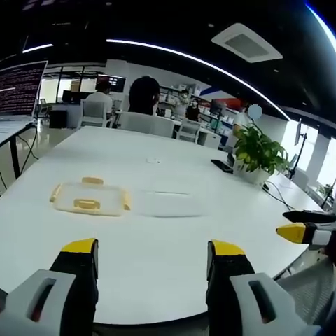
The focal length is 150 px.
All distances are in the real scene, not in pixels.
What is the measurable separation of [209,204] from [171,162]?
1.044 ft

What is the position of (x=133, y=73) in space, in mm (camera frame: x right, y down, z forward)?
(-1223, -3597, 4692)

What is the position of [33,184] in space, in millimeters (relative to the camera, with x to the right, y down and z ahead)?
(-377, 43, 286)

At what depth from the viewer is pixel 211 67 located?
3.537 m

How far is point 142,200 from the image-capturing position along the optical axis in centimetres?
38.7

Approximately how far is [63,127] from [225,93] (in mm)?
6122

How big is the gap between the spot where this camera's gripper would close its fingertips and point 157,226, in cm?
20.9

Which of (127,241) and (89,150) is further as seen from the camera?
(89,150)

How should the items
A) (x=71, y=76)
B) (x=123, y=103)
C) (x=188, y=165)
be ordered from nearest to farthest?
(x=188, y=165) → (x=123, y=103) → (x=71, y=76)

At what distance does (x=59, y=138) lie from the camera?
2808 millimetres

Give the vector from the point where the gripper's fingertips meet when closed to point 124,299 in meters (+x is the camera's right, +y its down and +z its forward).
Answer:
(-0.044, 0.138, 0.025)

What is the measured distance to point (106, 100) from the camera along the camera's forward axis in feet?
6.741

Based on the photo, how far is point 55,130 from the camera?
3.267m

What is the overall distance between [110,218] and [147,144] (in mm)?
651

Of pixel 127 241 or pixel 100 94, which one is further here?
pixel 100 94

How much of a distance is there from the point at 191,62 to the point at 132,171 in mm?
5482

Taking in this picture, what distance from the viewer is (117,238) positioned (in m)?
0.252

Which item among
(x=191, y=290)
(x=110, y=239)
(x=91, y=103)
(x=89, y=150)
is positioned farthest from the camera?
(x=91, y=103)

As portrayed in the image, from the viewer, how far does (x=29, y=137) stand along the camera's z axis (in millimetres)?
2420

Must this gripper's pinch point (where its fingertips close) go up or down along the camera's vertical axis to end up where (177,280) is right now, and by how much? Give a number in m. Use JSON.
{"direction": "down", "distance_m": 0.138}

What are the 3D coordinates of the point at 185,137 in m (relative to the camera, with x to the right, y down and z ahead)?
(0.392, -0.686, 3.289)

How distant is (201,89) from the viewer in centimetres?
532.0

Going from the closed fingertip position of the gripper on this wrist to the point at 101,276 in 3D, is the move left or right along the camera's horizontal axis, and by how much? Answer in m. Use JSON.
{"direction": "left", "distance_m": 0.086}

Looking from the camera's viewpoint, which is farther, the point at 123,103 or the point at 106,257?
the point at 123,103

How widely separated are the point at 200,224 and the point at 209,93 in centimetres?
615.1

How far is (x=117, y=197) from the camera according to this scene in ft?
1.148

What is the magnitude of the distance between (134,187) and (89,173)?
15.6 cm
